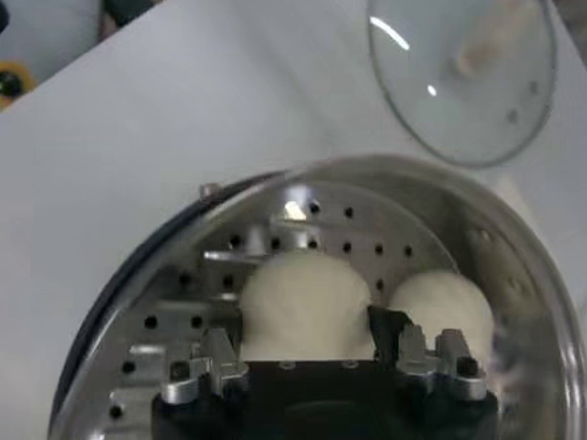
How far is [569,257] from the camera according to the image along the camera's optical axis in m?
0.561

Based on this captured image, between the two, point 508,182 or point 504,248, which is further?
point 508,182

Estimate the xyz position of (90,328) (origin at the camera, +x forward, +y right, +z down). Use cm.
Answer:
(20.4, -9.5, 5.0)

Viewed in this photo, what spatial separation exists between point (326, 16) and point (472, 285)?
305mm

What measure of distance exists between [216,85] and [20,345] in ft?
0.876

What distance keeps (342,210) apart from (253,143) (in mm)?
163

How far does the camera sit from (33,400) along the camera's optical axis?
13.18 inches

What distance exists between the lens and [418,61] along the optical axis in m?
0.483

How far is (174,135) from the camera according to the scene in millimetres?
382

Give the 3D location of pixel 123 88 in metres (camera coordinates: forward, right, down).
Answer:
(0.369, -0.144, -0.112)

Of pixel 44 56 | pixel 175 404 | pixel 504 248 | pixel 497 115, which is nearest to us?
pixel 175 404

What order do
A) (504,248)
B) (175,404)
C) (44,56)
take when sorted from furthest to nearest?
(44,56), (504,248), (175,404)

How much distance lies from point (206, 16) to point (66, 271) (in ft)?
0.829

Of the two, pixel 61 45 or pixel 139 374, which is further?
pixel 61 45

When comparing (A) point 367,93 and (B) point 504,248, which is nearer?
(B) point 504,248

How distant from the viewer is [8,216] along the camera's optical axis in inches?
13.12

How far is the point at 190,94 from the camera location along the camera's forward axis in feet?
1.279

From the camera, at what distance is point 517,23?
536 millimetres

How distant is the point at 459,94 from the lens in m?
0.503

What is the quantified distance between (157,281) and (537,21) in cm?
57.5

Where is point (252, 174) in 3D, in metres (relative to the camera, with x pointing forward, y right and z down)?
(0.408, -0.038, -0.042)

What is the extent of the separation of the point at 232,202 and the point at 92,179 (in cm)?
20.2

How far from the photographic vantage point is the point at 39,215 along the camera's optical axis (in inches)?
13.43
